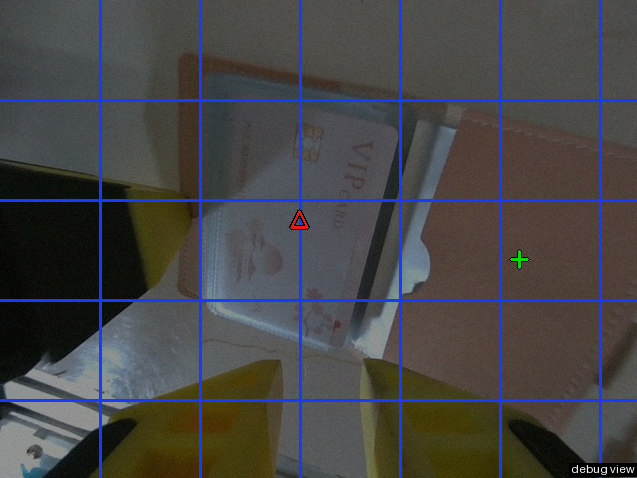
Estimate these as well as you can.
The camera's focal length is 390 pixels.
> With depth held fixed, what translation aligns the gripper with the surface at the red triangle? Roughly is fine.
Left by 8 mm; up by 15 mm.
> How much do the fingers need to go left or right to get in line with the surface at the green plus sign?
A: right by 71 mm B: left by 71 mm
A
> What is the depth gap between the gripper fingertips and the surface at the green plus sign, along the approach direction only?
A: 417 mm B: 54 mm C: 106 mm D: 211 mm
B
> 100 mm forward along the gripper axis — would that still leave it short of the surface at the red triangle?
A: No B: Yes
A
